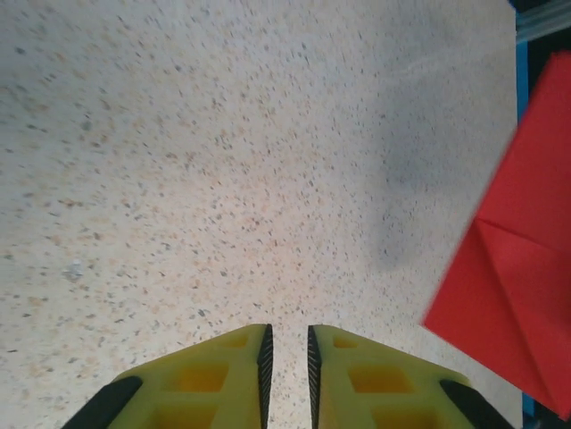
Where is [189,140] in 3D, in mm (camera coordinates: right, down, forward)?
(-56, -43, 204)

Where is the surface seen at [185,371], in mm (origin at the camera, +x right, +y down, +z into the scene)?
(-20, 32, 69)

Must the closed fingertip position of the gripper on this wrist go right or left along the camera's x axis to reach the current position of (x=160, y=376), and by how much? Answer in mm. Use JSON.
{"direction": "left", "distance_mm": 25}

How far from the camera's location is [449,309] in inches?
9.50

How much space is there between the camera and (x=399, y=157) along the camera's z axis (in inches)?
13.72

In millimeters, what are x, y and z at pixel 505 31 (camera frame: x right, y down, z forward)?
(364, -301, 568)

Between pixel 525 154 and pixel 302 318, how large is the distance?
0.180 metres

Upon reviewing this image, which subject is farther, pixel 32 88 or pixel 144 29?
pixel 144 29

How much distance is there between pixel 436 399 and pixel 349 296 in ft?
0.787

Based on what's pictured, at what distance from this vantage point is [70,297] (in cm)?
16.3

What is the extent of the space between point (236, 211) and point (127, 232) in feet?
0.224

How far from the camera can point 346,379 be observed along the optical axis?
0.207 ft

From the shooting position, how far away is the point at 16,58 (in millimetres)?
153

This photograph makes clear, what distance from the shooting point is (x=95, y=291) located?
170 millimetres

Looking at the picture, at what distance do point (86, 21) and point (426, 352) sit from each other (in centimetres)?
40.5

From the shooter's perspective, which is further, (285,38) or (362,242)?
(362,242)

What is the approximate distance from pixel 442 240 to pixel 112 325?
35.3 centimetres

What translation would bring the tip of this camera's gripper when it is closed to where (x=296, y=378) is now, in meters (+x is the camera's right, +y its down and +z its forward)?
(0.007, 0.085, 0.158)

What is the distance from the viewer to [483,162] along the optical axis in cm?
49.0

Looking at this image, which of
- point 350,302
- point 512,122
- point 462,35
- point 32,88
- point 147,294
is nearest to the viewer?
point 32,88

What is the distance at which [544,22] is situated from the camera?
0.617 metres

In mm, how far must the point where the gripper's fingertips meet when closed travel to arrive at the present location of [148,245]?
122

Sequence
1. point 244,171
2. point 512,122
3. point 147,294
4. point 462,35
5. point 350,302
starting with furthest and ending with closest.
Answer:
point 512,122 > point 462,35 > point 350,302 > point 244,171 > point 147,294

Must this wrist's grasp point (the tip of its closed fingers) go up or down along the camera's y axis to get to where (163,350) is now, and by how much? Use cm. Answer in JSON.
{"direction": "down", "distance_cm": 4.1}

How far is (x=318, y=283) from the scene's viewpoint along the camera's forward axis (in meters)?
0.269

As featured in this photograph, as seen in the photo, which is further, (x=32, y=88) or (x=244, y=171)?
(x=244, y=171)

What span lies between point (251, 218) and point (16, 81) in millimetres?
139
